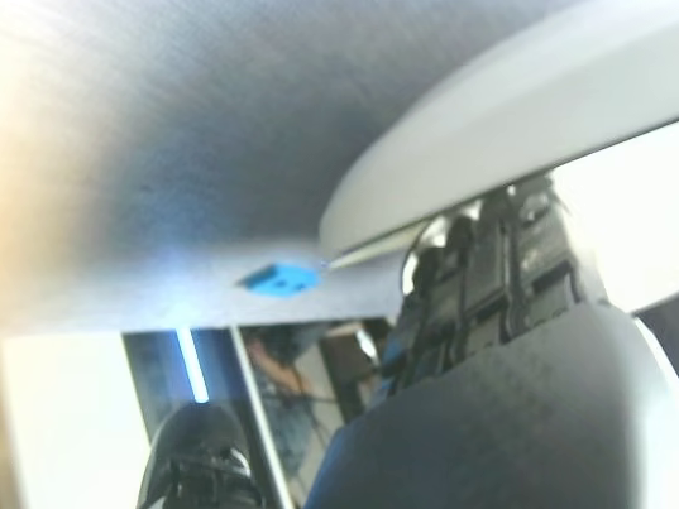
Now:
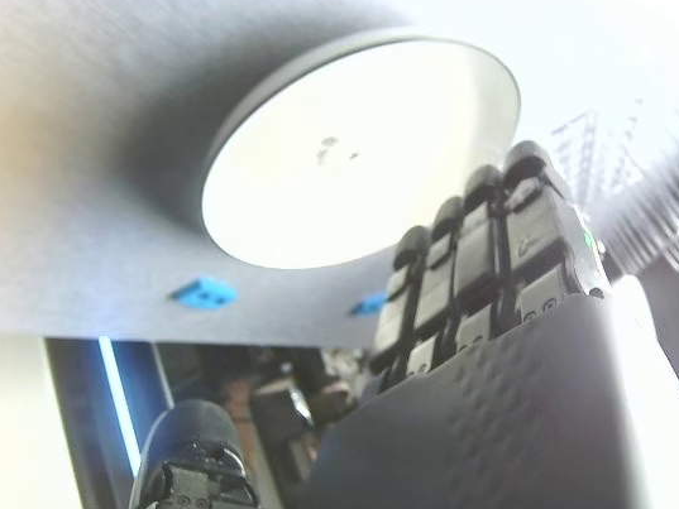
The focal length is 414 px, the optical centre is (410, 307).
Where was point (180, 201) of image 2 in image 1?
[248, 173]
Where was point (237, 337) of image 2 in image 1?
[315, 314]
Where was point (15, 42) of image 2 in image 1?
out of view
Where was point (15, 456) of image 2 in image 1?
[92, 428]
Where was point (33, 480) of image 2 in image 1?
[111, 453]
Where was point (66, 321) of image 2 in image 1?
[118, 318]
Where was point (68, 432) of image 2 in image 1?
[144, 402]
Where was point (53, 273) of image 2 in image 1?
[87, 272]
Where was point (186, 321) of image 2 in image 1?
[260, 305]
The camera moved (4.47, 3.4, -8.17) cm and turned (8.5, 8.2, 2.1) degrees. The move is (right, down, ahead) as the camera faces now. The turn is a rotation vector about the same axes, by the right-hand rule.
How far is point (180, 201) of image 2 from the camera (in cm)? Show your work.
In image 1: (248, 173)
Lens distortion: small
Corrected for the turn = (248, 173) rotated by (-8.5, -8.2, -2.1) degrees = (179, 239)
Shift in y = 239 − 201 = 38 px
Pixels from centre = 239 − 307 = -68 px
Depth = (focal length × move down − pixels from centre × move ahead) ÷ shift = (414 × 3.4 − (-68) × (-8.17)) ÷ 38 = (1407.6 − 555.56) ÷ 38 = 852.04 ÷ 38 = 22.4 cm
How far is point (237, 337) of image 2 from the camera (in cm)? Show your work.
In image 1: (315, 314)
Lens distortion: small
Corrected for the turn = (315, 314) rotated by (-8.5, -8.2, -2.1) degrees = (250, 383)
Shift in y = 383 − 337 = 46 px
Pixels from centre = 383 − 307 = 76 px
Depth = (focal length × move down − pixels from centre × move ahead) ÷ shift = (414 × 3.4 − 76 × (-8.17)) ÷ 46 = (1407.6 − (-620.92)) ÷ 46 = 2028.52 ÷ 46 = 44.1 cm
